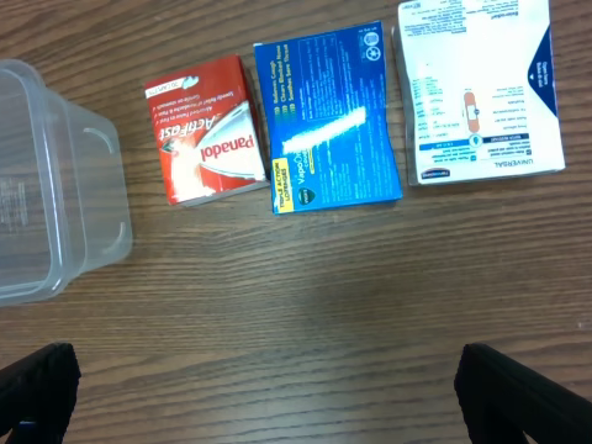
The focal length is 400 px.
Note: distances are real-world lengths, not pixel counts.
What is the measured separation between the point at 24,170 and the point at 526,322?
1.286ft

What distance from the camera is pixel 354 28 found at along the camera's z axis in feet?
0.83

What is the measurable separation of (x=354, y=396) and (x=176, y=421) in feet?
0.46

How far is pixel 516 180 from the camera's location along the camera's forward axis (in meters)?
0.27

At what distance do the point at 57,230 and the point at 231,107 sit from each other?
0.13 m

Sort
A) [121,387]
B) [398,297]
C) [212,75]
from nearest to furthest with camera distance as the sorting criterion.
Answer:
[212,75]
[398,297]
[121,387]

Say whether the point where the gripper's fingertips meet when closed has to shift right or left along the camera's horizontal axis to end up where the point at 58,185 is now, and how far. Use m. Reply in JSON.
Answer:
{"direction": "left", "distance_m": 0.121}

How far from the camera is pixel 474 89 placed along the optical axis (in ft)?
0.78

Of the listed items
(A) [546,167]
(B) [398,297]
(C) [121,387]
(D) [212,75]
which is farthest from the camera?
(C) [121,387]

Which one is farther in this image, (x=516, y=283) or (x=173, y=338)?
(x=173, y=338)

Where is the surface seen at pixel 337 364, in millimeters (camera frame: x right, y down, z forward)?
(29, 102, 290)

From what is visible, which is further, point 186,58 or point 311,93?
point 186,58

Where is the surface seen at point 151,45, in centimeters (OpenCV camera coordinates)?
(-11.1, -13.6, 29.7)

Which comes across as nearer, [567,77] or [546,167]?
[546,167]

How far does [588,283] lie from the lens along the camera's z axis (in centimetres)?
27.1

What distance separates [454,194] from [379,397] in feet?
0.49

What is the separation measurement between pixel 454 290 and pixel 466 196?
2.50 inches

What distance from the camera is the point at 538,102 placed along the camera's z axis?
236mm

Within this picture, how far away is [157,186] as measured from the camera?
0.30 m

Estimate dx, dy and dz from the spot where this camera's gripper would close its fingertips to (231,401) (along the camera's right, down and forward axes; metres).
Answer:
(-0.041, 0.101, 0.205)

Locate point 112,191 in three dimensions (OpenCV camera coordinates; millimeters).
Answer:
(-133, -22, 279)

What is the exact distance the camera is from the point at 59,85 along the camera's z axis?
1.004ft

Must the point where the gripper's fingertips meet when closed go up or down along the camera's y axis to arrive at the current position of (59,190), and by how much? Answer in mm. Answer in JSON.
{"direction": "up", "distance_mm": 52}

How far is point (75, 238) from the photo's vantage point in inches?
8.69

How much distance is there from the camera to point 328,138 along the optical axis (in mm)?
253

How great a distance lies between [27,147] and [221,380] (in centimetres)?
24.4

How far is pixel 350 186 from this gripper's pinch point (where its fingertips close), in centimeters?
17.5
